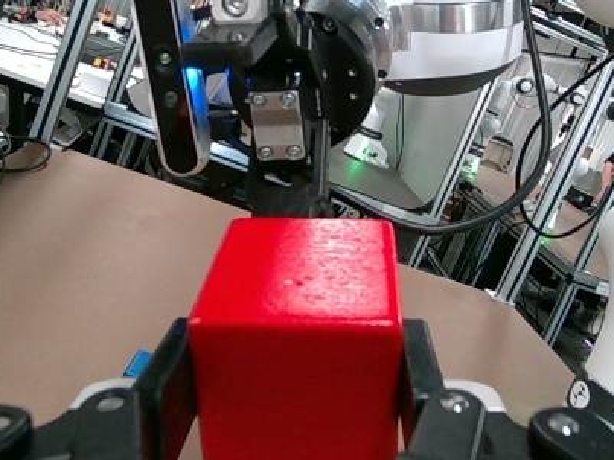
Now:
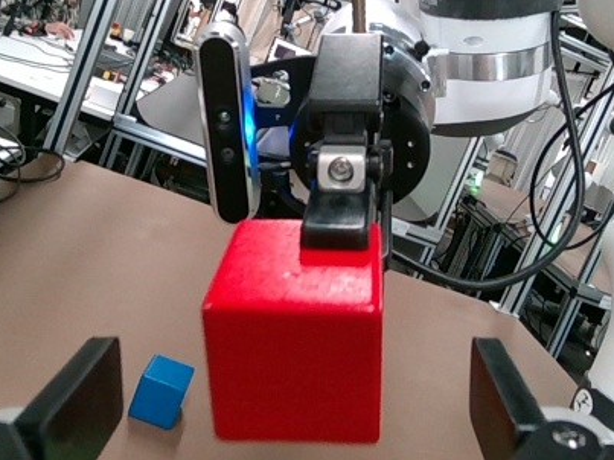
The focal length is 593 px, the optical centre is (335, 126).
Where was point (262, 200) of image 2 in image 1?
moved
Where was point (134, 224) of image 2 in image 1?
[122, 214]
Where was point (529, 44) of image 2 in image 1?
moved
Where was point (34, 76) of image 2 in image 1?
[23, 64]
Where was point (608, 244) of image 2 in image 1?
[606, 232]
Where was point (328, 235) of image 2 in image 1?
moved
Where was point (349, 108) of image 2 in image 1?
moved
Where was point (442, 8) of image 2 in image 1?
moved
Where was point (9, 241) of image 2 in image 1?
out of view
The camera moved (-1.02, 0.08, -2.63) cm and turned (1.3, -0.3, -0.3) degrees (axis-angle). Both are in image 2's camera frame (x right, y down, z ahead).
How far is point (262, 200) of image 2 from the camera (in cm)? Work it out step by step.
Same point in image 1: it moved, so can't triangulate
Depth by eye ≈ 30.5 cm
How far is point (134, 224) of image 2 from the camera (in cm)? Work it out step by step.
Same point in image 1: (122, 214)
Lens distortion: small
With the camera's turn undone = (122, 214) rotated by (-1.3, 0.3, 0.3) degrees = (124, 227)
Disparity in x = 124 - 134 = -10 px
Pixels from centre = 124 - 335 = -211 px
Depth = (focal length × move right - pixels from centre × move ahead) / disparity = (593 × (-1.02) - (-211) × (-2.63)) / (-10) = (-604.86 - 554.93) / (-10) = -1159.79 / (-10) = 116.0 cm
